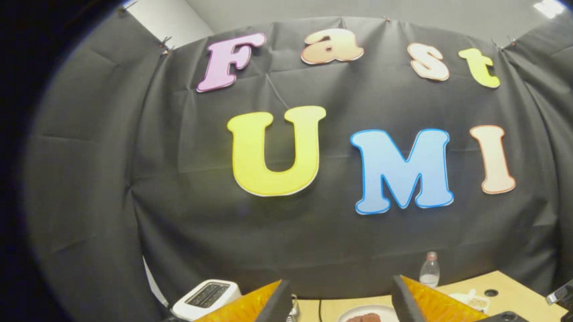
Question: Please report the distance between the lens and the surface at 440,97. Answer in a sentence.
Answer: The surface at 440,97 appears at a camera distance of 679 millimetres.

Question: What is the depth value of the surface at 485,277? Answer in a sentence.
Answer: In camera coordinates, the surface at 485,277 has a depth of 425 millimetres.

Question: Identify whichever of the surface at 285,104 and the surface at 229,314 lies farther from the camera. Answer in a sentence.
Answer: Given the surface at 285,104 and the surface at 229,314, the farther one from the lens is the surface at 285,104.

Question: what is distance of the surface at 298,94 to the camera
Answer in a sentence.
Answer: The camera sees the surface at 298,94 at a depth of 807 millimetres.

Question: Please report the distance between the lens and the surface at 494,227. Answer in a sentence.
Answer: The surface at 494,227 is at a depth of 507 millimetres.

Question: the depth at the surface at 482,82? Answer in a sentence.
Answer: The depth at the surface at 482,82 is 649 millimetres.

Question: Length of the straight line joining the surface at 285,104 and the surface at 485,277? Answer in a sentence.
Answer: A straight line from the surface at 285,104 to the surface at 485,277 would be 1132 millimetres long.

